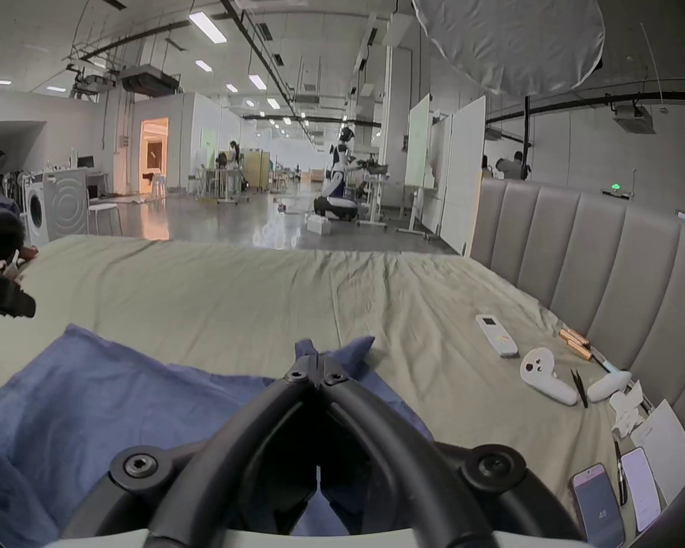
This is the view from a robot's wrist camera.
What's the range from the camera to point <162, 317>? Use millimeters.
427 millimeters

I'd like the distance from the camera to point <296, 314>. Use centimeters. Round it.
53 centimeters

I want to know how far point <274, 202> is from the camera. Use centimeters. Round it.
528 centimeters

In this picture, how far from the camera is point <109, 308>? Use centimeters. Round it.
40 centimeters

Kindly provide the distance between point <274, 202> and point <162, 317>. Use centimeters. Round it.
524 centimeters

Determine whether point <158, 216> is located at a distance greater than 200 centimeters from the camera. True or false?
true

